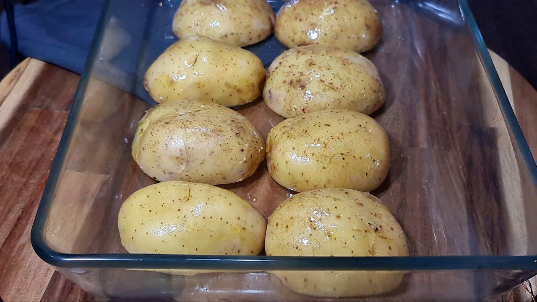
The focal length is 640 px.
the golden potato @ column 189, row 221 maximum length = 8.8 centimeters
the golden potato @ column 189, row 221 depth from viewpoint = 37.6 centimeters
